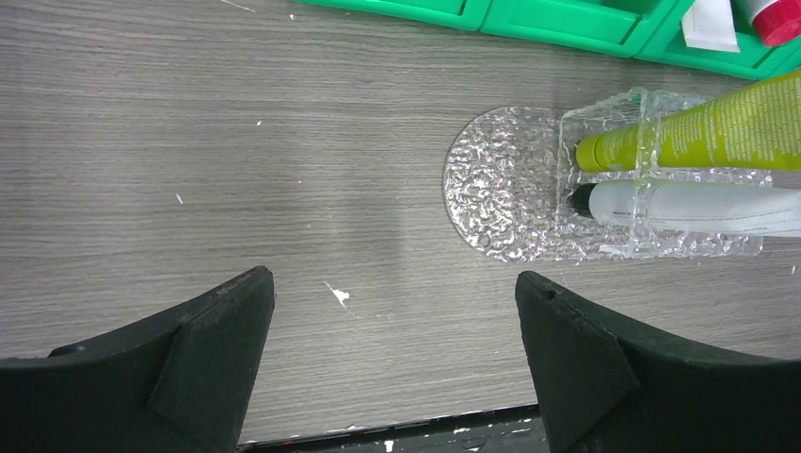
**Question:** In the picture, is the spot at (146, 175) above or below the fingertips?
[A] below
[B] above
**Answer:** B

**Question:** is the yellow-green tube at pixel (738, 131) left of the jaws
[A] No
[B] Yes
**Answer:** A

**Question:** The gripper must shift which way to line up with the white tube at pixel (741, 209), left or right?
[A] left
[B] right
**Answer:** B

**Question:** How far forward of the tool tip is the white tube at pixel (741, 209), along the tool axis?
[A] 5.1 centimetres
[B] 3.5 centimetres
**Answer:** A

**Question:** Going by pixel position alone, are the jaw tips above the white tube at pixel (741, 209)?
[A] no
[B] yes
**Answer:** A

